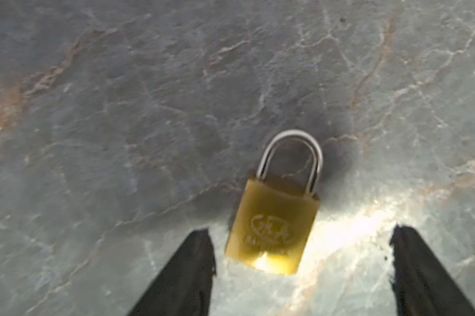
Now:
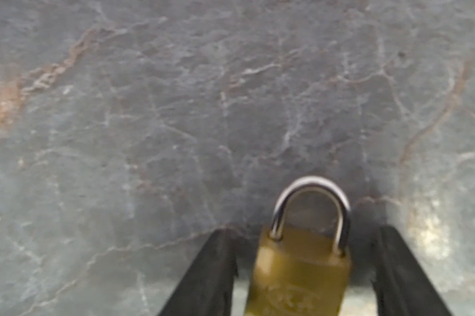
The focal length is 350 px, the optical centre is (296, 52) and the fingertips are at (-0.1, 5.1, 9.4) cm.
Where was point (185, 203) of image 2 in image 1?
[182, 170]
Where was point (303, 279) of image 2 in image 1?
[281, 212]
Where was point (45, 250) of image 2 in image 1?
[56, 237]
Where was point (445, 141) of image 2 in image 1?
[384, 83]
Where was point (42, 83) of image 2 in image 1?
[43, 85]
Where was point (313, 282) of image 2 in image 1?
[289, 214]
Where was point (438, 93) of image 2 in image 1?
[373, 46]
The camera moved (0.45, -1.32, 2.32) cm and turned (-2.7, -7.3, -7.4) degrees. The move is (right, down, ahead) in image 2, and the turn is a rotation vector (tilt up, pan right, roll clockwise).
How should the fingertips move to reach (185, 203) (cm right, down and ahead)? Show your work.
Match in image 1: (182, 170)
Lens distortion: small
Without the rotation = (182, 170) rotated by (2.7, 7.3, 7.4) degrees = (218, 136)
Disparity in y = 136 - 203 = -67 px
Pixels from centre = 136 - 52 = 84 px
Depth = (focal length × move down - pixels from centre × move ahead) / disparity = (350 × (-1.32) - 84 × 2.32) / (-67) = (-462 - 194.88) / (-67) = -656.88 / (-67) = 9.8 cm
Right of the camera ≈ -3.1 cm
Down from the camera ≈ 4.0 cm
Offset = (right, down, depth) - fingertips = (-3.1, 4.0, 9.8) - (-0.1, 5.1, 9.4) = (-3.0, -1.1, 0.4) cm
Between the fingers? maybe
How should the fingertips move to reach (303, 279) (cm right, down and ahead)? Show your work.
Match in image 1: (281, 212)
Lens distortion: small
Without the rotation = (281, 212) rotated by (2.7, 7.3, 7.4) degrees = (306, 192)
Disparity in y = 192 - 279 = -87 px
Pixels from centre = 192 - 52 = 140 px
Depth = (focal length × move down - pixels from centre × move ahead) / disparity = (350 × (-1.32) - 140 × 2.32) / (-87) = (-462 - 324.8) / (-87) = -786.8 / (-87) = 9.0 cm
Right of the camera ≈ 0.2 cm
Down from the camera ≈ 5.5 cm
Offset = (right, down, depth) - fingertips = (0.2, 5.5, 9.0) - (-0.1, 5.1, 9.4) = (0.3, 0.4, -0.4) cm
Between the fingers? yes
